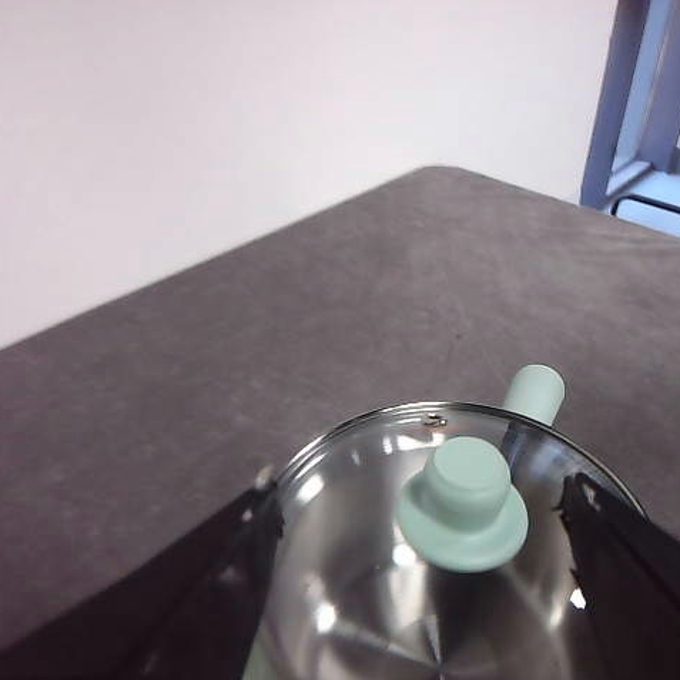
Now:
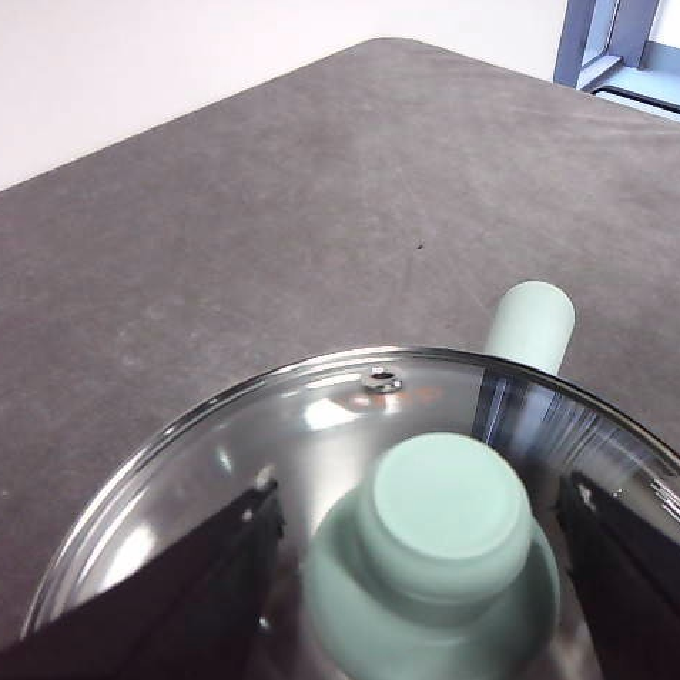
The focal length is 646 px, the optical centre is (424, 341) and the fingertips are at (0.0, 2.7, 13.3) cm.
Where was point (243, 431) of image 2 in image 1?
[362, 442]
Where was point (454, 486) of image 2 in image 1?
[473, 460]
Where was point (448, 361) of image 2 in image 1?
[476, 415]
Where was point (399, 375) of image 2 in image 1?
[444, 417]
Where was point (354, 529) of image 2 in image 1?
[423, 482]
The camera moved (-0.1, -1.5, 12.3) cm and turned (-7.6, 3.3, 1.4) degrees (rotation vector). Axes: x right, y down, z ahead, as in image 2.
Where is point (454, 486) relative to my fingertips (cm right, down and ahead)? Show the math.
In image 1: (473, 460)
Lens distortion: small
With the camera's turn undone = (473, 460) rotated by (7.6, -3.3, -1.4) degrees = (437, 372)
Shift in y = 372 − 486 = -114 px
Pixels from centre = 372 − 341 = 31 px
Depth = (focal length × move down − pixels from centre × move ahead) / shift = (646 × (-1.5) − 31 × 12.3) / (-114) = (-969 − 381.3) / (-114) = -1350.3 / (-114) = 11.8 cm
Right of the camera = (x − centre x) × depth / focal length = (454 − 424) × 11.8 / 646 = 0.5 cm
Down from the camera = (y − centre y) × depth / focal length = (486 − 341) × 11.8 / 646 = 2.6 cm
From the fingertips = (right, down, depth) − fingertips = (0.5, 2.6, 11.8) − (0.0, 2.7, 13.3) = (0.5, -0.1, -1.5) cm
Is that point where the fingertips would close? yes
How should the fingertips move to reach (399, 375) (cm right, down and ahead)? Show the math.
In image 1: (444, 417)
Lens distortion: small
With the camera's turn undone = (444, 417) rotated by (7.6, -3.3, -1.4) degrees = (408, 331)
Shift in y = 331 − 375 = -44 px
Pixels from centre = 331 − 341 = -10 px
Depth = (focal length × move down − pixels from centre × move ahead) / shift = (646 × (-1.5) − (-10) × 12.3) / (-44) = (-969 − (-123)) / (-44) = -846 / (-44) = 19.2 cm
Right of the camera = (x − centre x) × depth / focal length = (399 − 424) × 19.2 / 646 = -0.7 cm
Down from the camera = (y − centre y) × depth / focal length = (375 − 341) × 19.2 / 646 = 1.0 cm
From the fingertips = (right, down, depth) − fingertips = (-0.7, 1.0, 19.2) − (0.0, 2.7, 13.3) = (-0.7, -1.7, 5.9) cm
Is that point where the fingertips would close? no
